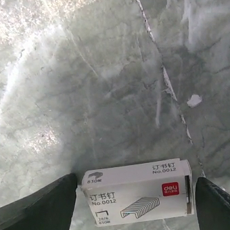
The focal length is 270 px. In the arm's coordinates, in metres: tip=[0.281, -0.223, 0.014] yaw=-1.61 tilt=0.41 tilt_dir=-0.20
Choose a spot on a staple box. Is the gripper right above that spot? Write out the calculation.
Staple box: pixel (137, 190)
Going straight down, the gripper lands at: (135, 181)
Offset right in the picture ≈ 0.000 m
Offset up in the picture ≈ 0.003 m
Picture right, in the arm's axes = (cos(yaw), sin(yaw)) = (cos(-1.61), sin(-1.61)) = (-0.039, -0.999)
Picture up, in the arm's axes = (-sin(yaw), cos(yaw)) = (0.999, -0.039)
Move = offset right × picture right + offset up × picture up = 0.000 × (-0.039, -0.999) + 0.003 × (0.999, -0.039) = (0.003, 0.000) m
Target = tip + move = (0.281, -0.223) + (0.003, 0.000) = (0.284, -0.223) m
Length of the move = √(0.003² + 0.000²) = 0.003 m
Lined up (within 0.02 m)? 0.003 < 0.02, so yes
